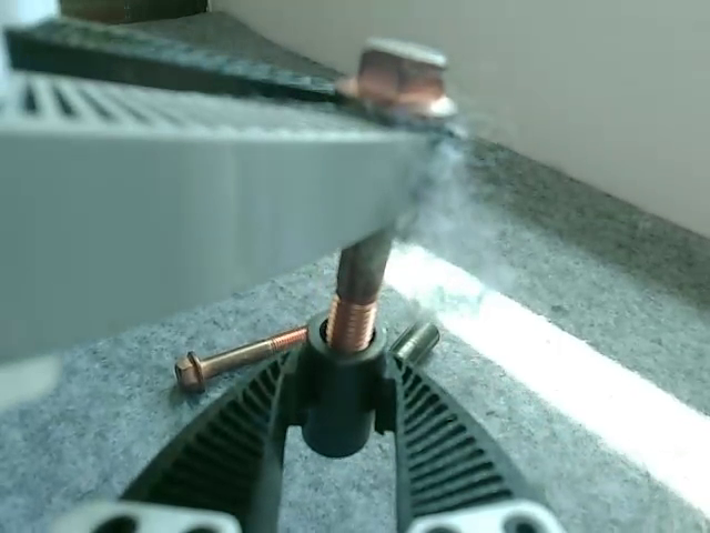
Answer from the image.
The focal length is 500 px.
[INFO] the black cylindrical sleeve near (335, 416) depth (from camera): 11.8 cm
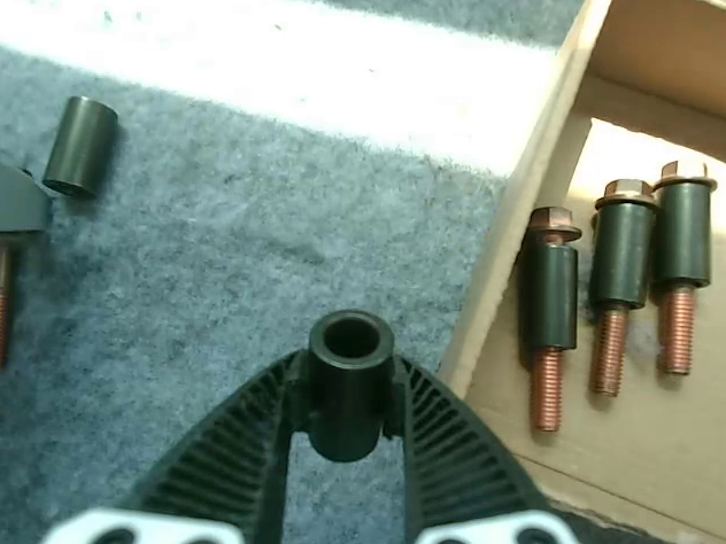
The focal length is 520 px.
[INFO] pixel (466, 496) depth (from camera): 8.3 cm
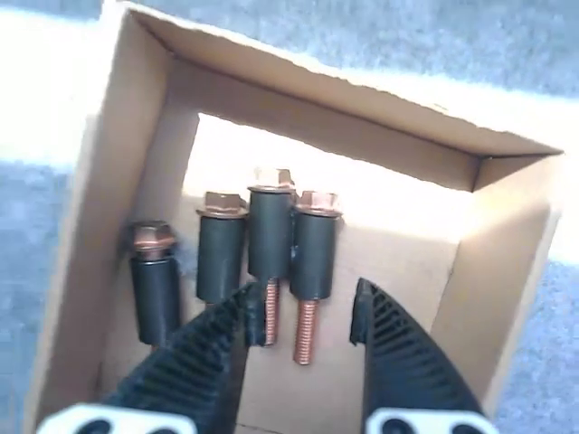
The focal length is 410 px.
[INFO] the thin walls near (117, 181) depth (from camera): 14.4 cm
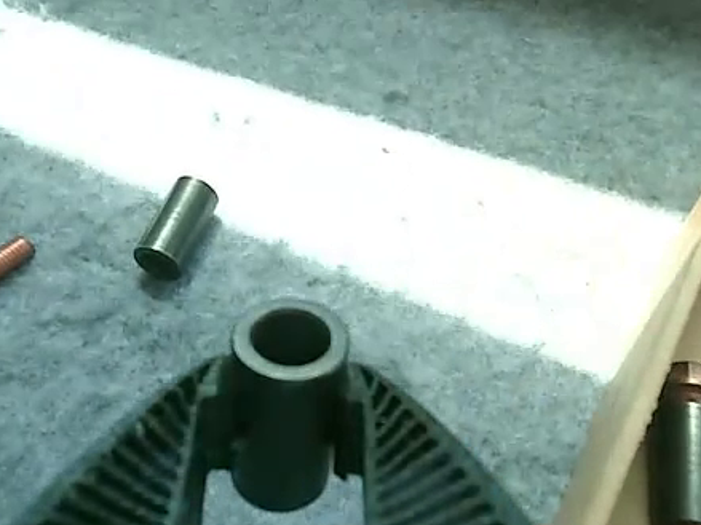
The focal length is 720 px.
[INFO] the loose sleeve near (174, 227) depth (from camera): 24.4 cm
